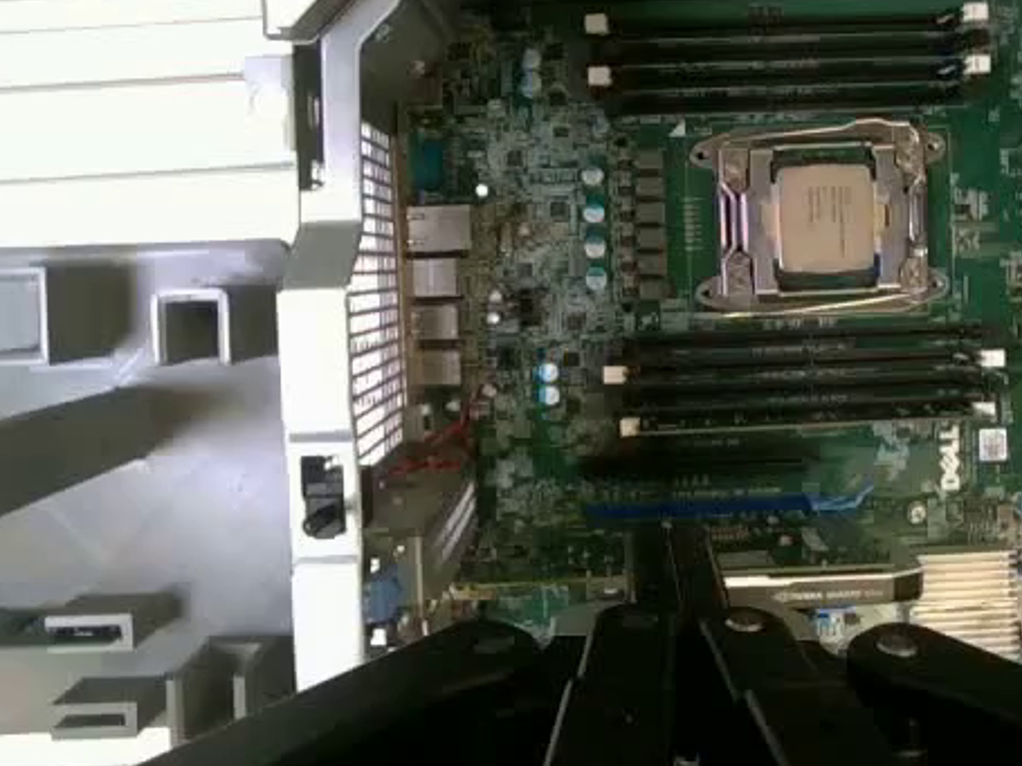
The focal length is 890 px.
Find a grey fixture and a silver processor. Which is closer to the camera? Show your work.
Grey fixture: pixel (21, 459), depth ≈ 28.5 cm
Silver processor: pixel (823, 221), depth ≈ 35.0 cm
Compare the depths: 28.5 < 35.0
Closer to the camera: grey fixture
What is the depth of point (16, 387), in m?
0.371
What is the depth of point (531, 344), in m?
0.359
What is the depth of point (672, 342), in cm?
35.4
